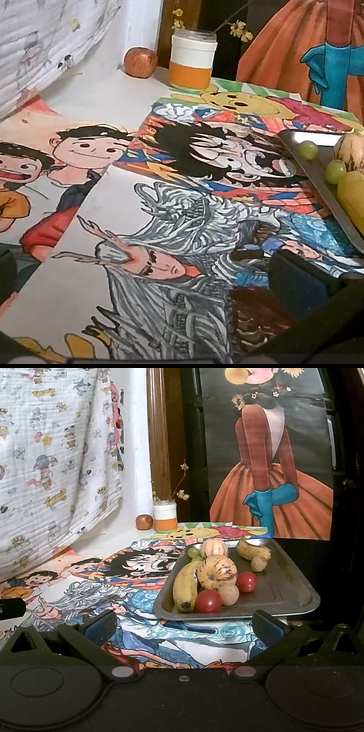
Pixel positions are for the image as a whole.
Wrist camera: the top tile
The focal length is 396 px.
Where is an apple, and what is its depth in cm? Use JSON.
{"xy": [140, 61], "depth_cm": 74.3}
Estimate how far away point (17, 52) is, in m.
0.364
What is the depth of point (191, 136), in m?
0.475
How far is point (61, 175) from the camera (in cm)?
33.6
